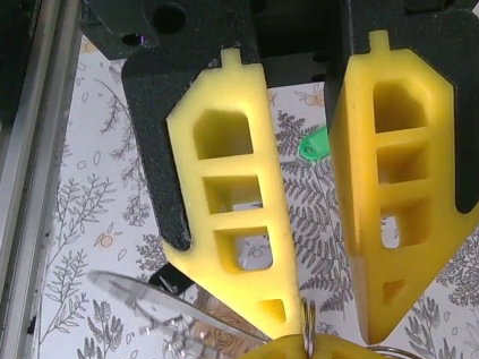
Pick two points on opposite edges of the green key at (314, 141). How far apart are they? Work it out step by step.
True span ≈ 2.4 cm
Edge pixels: (314, 130), (314, 160)
Span in the image = 160 − 130 = 30 px
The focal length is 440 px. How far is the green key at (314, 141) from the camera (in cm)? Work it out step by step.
Depth = focal length × true span / span in the image = 440 × 2.4 / 30 = 35.2 cm
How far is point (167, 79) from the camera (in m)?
0.084
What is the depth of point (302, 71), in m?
0.131
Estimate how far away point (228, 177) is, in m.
0.088
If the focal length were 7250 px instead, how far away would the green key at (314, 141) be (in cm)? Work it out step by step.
Depth = focal length × true span / span in the image = 7250 × 2.4 / 30 = 580.0 cm
